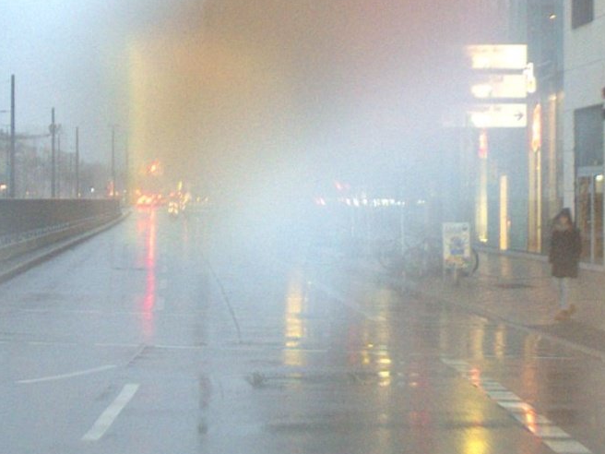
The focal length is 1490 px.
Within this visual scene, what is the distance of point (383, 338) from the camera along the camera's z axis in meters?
30.0

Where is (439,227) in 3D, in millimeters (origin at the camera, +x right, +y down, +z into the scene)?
(2780, 1, 30137)

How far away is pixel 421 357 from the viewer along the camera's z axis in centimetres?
3006

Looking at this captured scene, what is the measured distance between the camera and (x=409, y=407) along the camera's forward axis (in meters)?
34.7

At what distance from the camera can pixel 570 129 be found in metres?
35.3

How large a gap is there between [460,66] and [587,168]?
3189 millimetres

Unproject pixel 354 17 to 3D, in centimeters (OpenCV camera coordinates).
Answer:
(105, -404, 2996)

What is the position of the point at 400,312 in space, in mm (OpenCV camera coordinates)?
(1994, 1635, 30081)

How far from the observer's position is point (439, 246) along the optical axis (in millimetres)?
30109

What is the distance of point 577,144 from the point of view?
115ft

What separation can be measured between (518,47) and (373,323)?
19.9 ft

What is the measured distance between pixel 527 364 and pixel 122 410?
19513 millimetres

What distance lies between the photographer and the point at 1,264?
3174 cm

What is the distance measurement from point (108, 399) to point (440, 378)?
18512 millimetres

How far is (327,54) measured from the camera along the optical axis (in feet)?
98.7

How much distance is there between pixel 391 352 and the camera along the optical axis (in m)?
34.9
